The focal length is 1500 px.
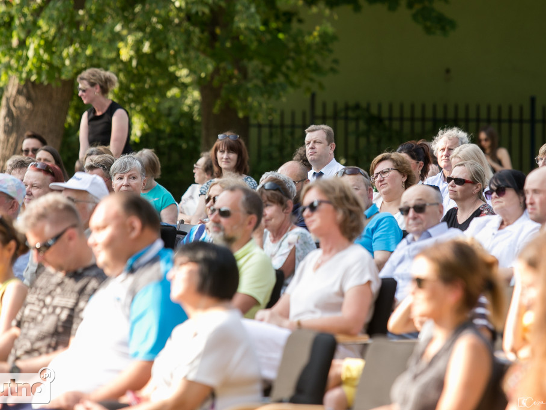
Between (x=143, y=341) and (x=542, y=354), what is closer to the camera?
(x=542, y=354)

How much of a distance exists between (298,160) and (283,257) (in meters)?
6.21

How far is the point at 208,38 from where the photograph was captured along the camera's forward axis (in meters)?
23.8

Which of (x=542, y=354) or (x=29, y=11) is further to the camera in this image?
(x=29, y=11)

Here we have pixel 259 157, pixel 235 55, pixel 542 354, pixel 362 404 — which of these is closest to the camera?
pixel 542 354

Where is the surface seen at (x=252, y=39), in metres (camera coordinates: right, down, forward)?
(-0.30, -2.47, 22.39)

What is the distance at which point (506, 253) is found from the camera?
8.88 meters

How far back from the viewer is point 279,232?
32.2 ft

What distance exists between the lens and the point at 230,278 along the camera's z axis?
6.15 metres

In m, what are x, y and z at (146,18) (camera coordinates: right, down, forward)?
(-1.67, -2.46, 19.91)

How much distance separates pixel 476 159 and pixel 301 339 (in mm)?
5701

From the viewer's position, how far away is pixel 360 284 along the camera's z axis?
734cm

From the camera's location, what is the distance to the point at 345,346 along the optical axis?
7.31 meters

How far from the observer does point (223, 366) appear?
5858 millimetres

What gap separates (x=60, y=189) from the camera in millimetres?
10285

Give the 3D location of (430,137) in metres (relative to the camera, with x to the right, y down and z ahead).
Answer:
(3.08, -1.31, 29.40)

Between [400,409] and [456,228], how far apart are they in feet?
18.5

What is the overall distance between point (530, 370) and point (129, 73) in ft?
66.2

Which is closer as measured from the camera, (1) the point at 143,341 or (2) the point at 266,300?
(1) the point at 143,341

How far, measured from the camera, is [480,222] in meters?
9.77

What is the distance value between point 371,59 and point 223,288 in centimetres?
2579

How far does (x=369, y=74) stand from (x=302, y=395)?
25.7 meters

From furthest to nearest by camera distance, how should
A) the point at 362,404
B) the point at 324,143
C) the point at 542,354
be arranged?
the point at 324,143 > the point at 362,404 > the point at 542,354
